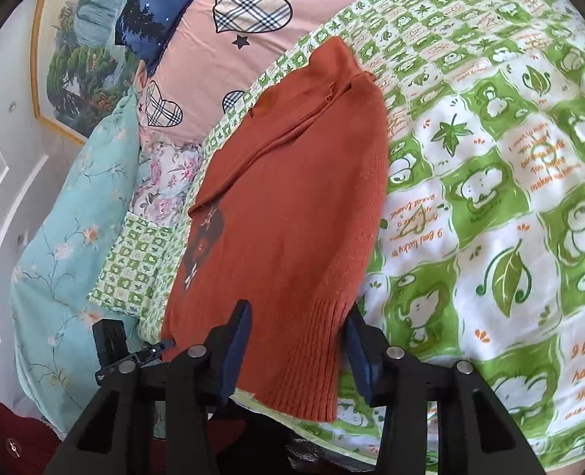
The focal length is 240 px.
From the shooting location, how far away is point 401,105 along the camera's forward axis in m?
0.171

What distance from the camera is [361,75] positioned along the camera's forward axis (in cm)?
23.3

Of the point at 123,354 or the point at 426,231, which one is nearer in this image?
the point at 426,231

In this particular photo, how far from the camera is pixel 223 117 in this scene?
27.32 inches

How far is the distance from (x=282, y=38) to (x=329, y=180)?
0.523 metres

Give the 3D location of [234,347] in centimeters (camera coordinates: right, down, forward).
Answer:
(-2.3, 4.2, 8.6)

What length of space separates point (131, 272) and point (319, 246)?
73.0cm

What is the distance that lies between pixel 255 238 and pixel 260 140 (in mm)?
237

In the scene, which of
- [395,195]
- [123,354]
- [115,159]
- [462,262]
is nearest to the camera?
[462,262]

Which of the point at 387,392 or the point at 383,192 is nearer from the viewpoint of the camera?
the point at 387,392

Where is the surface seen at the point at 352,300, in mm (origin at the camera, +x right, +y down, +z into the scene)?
(29, 30, 112)

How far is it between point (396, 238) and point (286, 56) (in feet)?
1.899

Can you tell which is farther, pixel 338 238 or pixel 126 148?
pixel 126 148

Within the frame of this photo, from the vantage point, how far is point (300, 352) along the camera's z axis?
4.42 inches

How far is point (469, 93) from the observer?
105 mm

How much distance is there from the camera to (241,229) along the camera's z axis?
318mm

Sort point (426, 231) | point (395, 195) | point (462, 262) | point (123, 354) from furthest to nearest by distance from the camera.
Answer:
point (123, 354), point (395, 195), point (426, 231), point (462, 262)

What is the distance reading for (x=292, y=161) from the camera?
0.289 m

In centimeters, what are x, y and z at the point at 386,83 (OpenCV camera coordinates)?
(10.1, -16.7, 21.1)

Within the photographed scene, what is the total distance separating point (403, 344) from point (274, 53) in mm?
679

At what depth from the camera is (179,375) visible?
64 mm

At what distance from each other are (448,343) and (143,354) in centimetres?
40.9

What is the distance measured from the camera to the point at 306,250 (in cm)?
18.3
